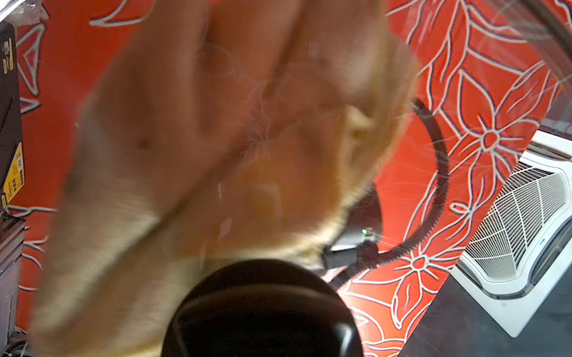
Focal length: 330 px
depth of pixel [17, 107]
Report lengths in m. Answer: 0.442
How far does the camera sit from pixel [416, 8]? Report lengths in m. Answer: 0.595
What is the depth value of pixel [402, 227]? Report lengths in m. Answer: 0.751
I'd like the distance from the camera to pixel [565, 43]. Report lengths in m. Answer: 0.130
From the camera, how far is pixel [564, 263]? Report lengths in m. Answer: 1.686
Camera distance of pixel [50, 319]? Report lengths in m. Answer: 0.116
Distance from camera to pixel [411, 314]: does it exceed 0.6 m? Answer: Yep
